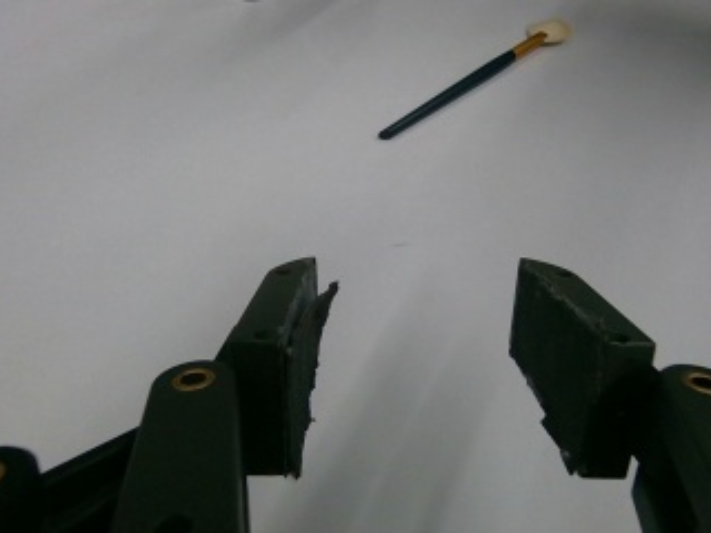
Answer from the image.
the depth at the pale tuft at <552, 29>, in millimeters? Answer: 299 millimeters.
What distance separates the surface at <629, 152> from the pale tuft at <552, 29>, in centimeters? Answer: 10.7 centimeters.
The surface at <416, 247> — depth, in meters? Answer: 0.204 meters.
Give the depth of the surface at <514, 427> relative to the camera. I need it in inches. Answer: 6.4 inches.
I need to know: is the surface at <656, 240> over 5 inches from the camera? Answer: Yes.
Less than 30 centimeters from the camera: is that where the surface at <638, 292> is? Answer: Yes.
